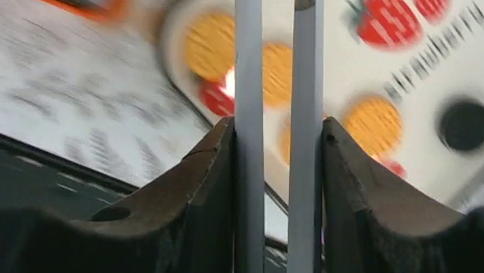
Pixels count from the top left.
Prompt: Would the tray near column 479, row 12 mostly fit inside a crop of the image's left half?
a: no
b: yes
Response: a

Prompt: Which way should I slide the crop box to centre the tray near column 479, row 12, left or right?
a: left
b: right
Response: b

